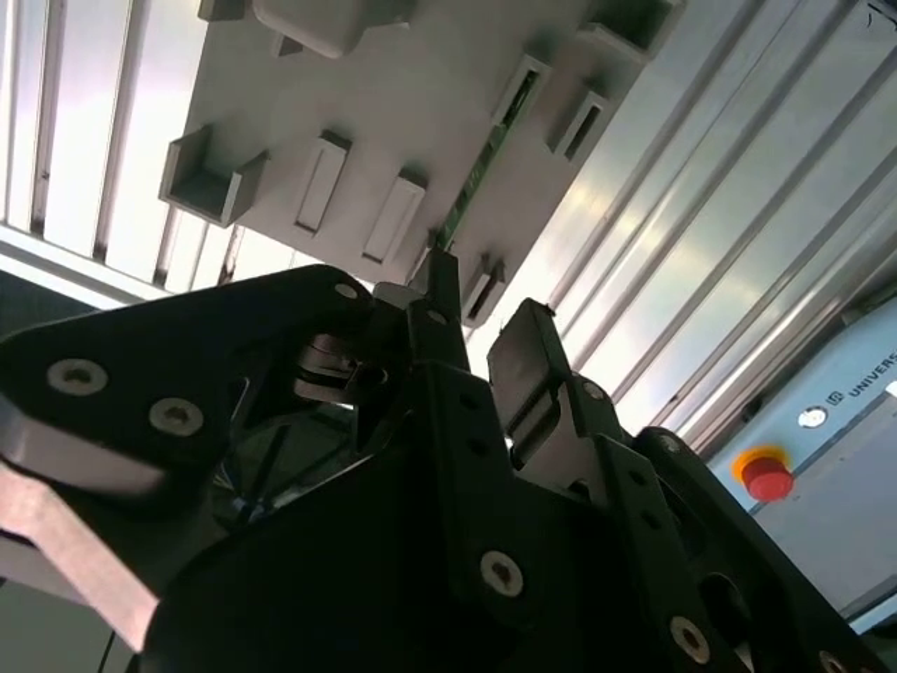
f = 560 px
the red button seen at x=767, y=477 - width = 2.8 centimeters.
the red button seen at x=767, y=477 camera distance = 36.0 centimeters.
